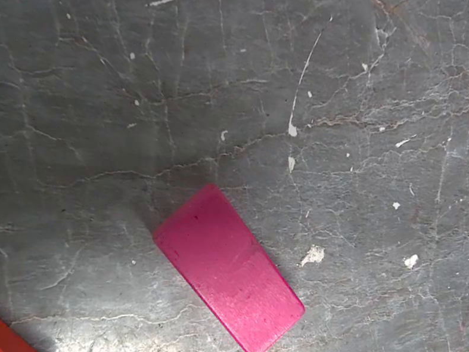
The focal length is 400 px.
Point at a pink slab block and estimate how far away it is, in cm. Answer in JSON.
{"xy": [205, 238], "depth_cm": 14.2}
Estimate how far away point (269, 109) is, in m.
0.16
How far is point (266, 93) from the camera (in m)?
0.15
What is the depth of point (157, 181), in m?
0.15
